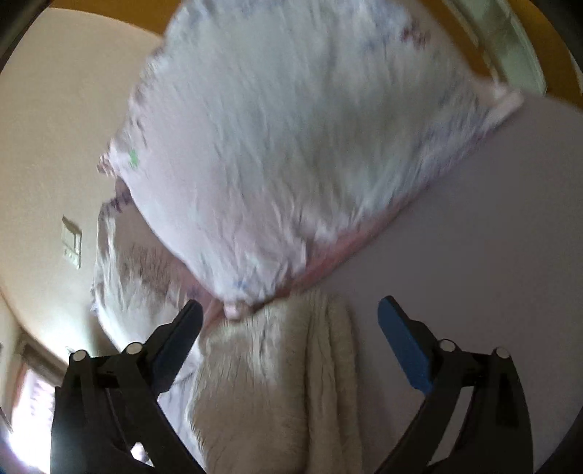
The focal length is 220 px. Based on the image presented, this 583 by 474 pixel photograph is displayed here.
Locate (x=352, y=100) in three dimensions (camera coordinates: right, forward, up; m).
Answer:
(0.045, 0.140, 0.102)

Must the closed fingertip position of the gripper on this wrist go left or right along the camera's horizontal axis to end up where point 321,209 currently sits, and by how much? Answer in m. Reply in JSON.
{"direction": "right", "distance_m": 0.026}

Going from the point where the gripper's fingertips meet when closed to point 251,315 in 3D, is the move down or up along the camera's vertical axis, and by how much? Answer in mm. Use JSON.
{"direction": "down", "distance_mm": 75}

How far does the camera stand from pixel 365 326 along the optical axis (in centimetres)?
18.0

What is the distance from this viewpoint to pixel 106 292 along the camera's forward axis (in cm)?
33.5

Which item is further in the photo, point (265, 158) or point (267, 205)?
point (267, 205)

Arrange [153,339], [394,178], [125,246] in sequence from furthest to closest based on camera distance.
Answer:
[125,246]
[394,178]
[153,339]

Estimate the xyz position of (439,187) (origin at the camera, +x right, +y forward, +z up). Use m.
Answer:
(0.148, 0.186, 0.050)

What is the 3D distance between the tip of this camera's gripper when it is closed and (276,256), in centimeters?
11.0

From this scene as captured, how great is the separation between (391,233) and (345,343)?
118mm

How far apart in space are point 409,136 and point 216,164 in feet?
0.54

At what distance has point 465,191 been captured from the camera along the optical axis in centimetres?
15.6

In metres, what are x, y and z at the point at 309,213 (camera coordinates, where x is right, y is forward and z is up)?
(0.017, 0.204, 0.022)

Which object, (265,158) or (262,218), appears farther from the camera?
(262,218)

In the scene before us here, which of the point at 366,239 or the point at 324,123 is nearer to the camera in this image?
the point at 324,123

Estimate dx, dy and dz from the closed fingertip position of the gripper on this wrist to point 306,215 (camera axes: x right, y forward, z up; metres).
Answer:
(0.013, 0.076, 0.057)

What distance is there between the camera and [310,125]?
6.07 inches

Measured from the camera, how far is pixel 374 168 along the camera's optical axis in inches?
6.98

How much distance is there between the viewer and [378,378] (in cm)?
13.8

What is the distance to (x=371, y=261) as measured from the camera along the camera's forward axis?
218 mm

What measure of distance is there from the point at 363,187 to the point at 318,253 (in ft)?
0.30

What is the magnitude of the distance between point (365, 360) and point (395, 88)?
0.22 m

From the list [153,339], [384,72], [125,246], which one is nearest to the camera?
[153,339]

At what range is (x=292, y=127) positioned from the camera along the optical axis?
6.13 inches

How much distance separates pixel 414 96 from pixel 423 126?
1.11 inches

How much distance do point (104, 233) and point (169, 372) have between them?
1.244 feet

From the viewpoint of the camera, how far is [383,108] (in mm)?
142
